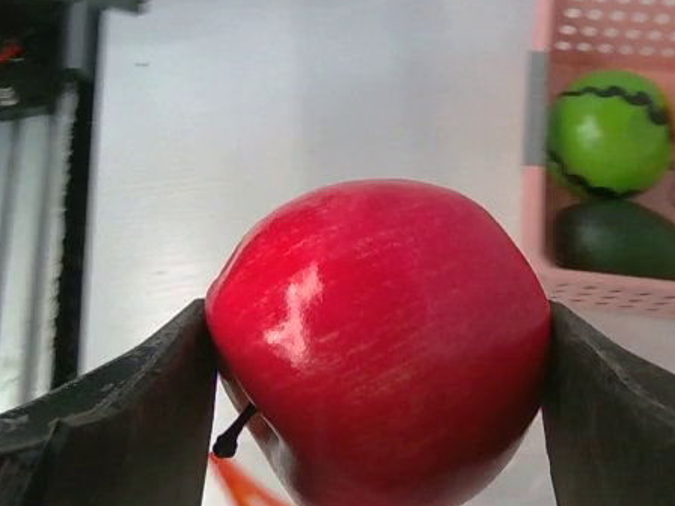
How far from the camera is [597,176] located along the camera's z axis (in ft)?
1.110

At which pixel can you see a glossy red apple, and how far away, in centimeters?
(380, 345), 10.4 centimeters

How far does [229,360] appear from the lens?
0.118 m

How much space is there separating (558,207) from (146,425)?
0.328 m

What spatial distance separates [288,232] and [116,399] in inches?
1.72

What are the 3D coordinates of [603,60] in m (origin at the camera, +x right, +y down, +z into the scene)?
(0.198, -0.143, 0.419)

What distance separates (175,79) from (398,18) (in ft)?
0.612

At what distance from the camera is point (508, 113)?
0.428 meters

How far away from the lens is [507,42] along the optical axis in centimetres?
45.1

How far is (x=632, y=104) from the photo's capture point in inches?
12.76

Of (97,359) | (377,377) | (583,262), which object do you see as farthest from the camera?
(97,359)

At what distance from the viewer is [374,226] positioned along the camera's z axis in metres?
0.113

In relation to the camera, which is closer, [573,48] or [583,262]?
[583,262]

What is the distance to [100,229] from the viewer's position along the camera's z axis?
0.444 meters

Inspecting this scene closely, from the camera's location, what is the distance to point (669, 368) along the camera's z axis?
34.7 cm

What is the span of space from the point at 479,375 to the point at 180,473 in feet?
0.183

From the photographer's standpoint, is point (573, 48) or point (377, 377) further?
point (573, 48)

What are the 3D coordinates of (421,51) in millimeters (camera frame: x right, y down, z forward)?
(66, -159, 459)
